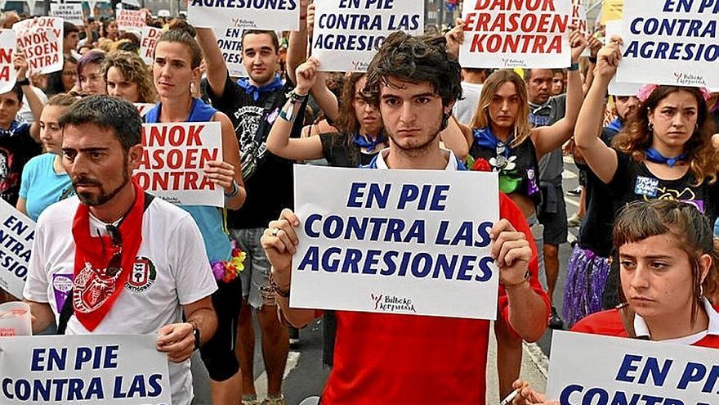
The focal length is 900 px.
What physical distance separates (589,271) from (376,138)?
1.31 m

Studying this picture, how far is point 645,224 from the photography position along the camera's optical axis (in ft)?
8.43

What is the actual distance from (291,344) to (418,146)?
12.3 ft

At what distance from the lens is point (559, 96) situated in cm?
742

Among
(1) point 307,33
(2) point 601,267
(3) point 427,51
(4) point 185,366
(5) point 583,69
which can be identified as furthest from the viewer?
(5) point 583,69

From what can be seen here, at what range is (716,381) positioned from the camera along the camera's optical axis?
2.42 metres

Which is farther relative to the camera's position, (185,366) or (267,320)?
(267,320)

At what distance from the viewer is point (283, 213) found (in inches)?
103

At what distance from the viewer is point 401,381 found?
263 centimetres

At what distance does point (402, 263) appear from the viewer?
2.62 metres

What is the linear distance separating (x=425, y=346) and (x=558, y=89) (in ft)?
19.7

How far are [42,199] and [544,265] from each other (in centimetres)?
349

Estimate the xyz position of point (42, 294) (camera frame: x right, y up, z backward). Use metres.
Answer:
(-1.08, -0.31, -3.05)

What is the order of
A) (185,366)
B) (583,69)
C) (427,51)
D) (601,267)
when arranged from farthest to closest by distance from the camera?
1. (583,69)
2. (601,267)
3. (185,366)
4. (427,51)

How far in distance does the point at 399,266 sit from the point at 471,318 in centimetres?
26

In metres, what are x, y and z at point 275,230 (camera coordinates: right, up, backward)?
(-0.24, -0.08, -2.61)

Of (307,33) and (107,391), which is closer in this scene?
(107,391)

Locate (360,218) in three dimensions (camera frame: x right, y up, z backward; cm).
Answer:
(0, -5, -263)

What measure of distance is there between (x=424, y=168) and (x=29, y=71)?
15.2 feet

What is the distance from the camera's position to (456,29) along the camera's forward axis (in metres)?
5.14

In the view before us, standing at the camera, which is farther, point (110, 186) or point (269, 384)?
point (269, 384)

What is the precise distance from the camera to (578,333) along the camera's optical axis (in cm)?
247

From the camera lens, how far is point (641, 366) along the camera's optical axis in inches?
97.3
